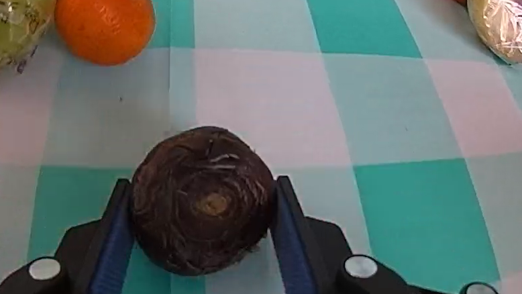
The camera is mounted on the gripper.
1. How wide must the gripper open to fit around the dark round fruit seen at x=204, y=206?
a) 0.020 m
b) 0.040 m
b
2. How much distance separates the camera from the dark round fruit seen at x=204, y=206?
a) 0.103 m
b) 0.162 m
a
